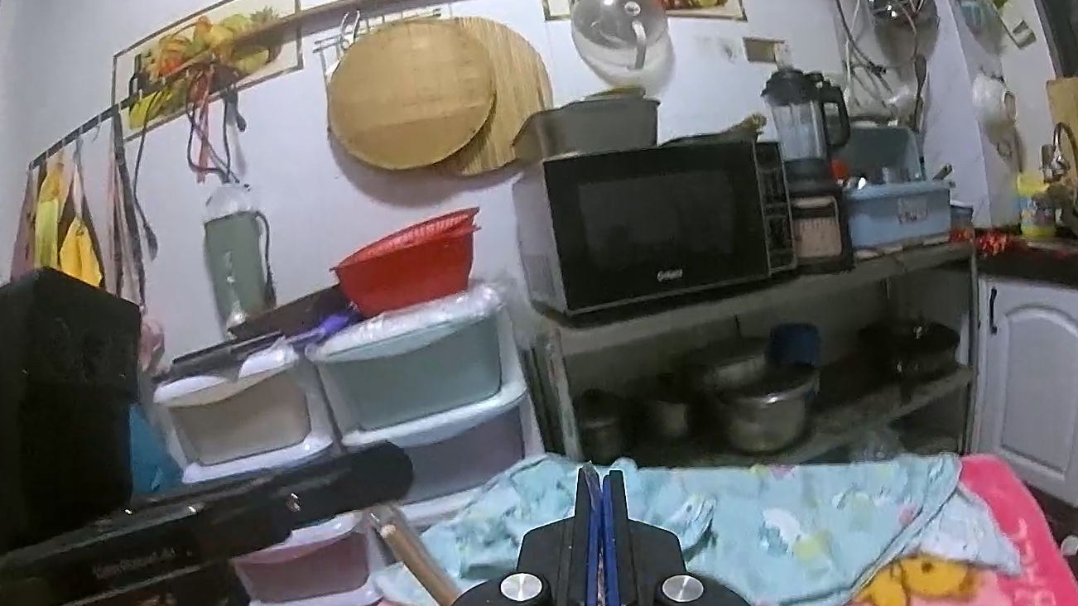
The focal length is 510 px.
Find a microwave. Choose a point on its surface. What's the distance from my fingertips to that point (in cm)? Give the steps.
Where the fingertips would meet: at (602, 500), depth ≈ 12.9 cm
Microwave: at (618, 229), depth ≈ 81.3 cm
Ahead = object depth − fingertip depth = 81.3 − 12.9 = 68.4 cm
Right of the fingertips ≈ 3.3 cm
Down from the fingertips ≈ -25.0 cm
Distance = √(ahead² + right² + down²) = √(68.4² + 3.3² + (-25.0)²) = 72.9 cm
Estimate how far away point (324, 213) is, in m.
0.99
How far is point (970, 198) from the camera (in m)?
1.27
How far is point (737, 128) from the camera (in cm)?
88.6
